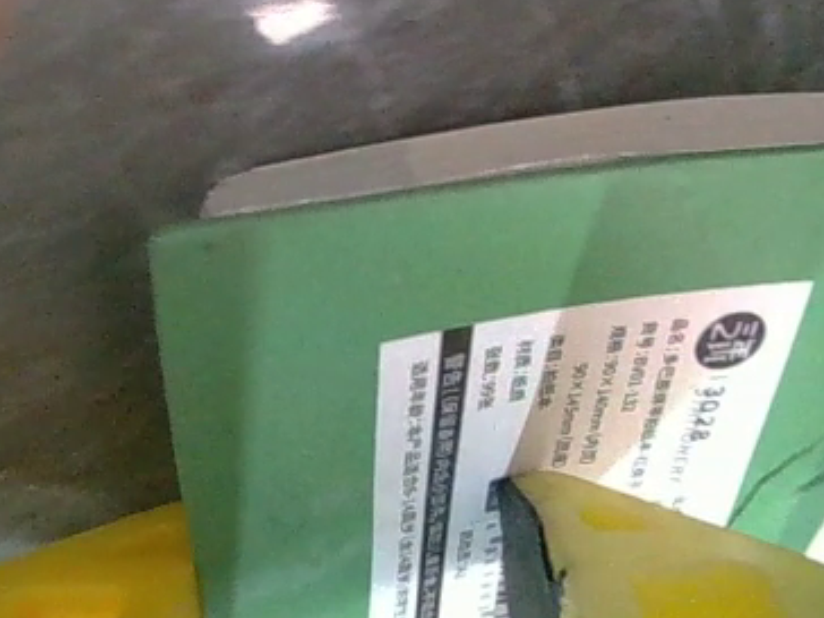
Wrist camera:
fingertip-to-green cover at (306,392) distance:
2.8cm.
